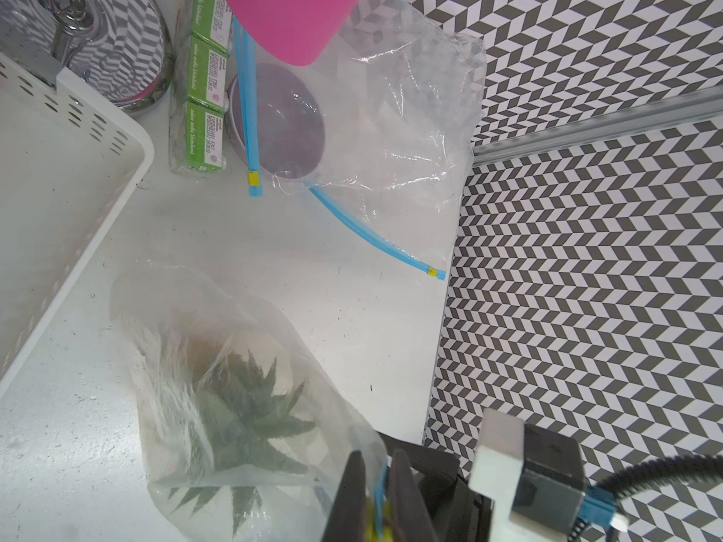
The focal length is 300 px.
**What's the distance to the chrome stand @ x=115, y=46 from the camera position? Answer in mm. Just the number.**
278

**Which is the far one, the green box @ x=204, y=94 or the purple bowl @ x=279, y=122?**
purple bowl

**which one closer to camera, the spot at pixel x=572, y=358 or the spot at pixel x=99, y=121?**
spot at pixel x=99, y=121

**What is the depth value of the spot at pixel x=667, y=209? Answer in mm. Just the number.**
522

